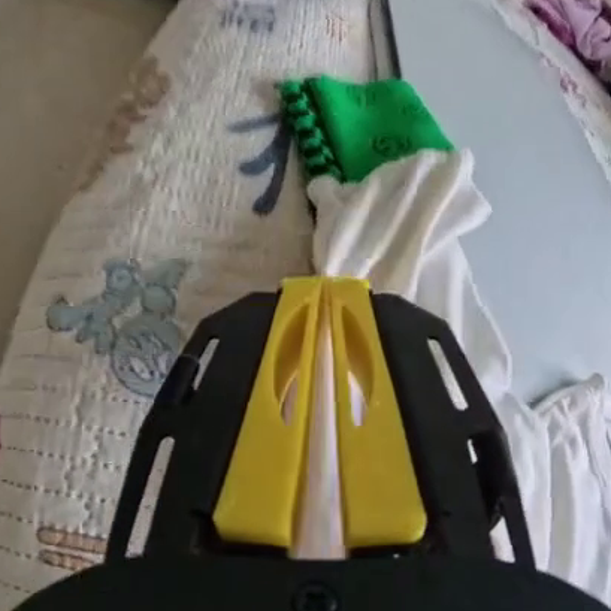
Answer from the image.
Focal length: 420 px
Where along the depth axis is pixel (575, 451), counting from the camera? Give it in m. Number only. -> 0.216
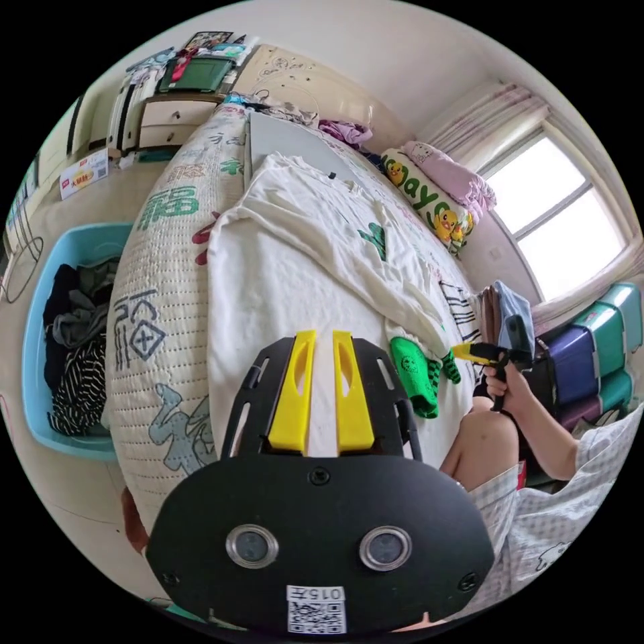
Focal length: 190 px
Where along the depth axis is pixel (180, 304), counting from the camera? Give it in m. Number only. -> 0.135
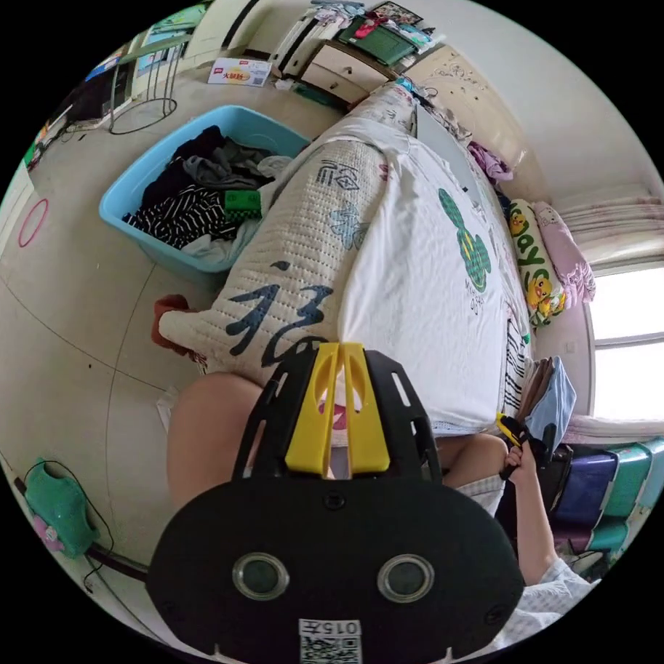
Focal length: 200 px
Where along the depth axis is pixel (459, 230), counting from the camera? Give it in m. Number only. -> 0.377
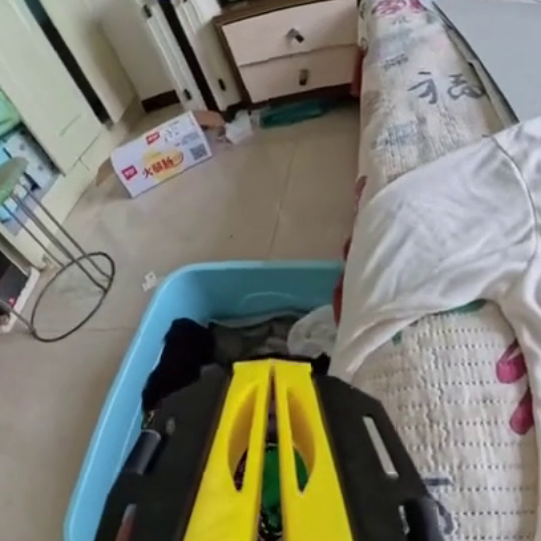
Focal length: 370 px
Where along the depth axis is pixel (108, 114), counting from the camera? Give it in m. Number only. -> 1.889
